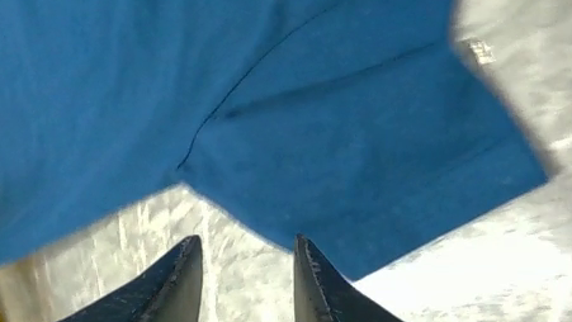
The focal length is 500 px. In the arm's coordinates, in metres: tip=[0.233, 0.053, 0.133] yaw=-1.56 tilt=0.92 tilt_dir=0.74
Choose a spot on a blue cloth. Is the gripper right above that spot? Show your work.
Blue cloth: at (237, 42)
Where the gripper would land: (423, 179)
Gap right in the image ≈ -0.117 m
Gap up in the image ≈ 0.065 m
Image right, in the arm's axes = (cos(yaw), sin(yaw)) = (cos(-1.56), sin(-1.56)) = (0.011, -1.000)
Image up, in the arm's axes = (-sin(yaw), cos(yaw)) = (1.000, 0.011)
Move = gap right × image right + gap up × image up = -0.117 × (0.011, -1.000) + 0.065 × (1.000, 0.011) = (0.064, 0.118) m
Goal = tip + move = (0.233, 0.053) + (0.064, 0.118) = (0.297, 0.171) m
Distance to move = √(0.064² + 0.118²) = 0.134 m
Lined up (within 0.02 m)? 0.134 ≥ 0.02, so no
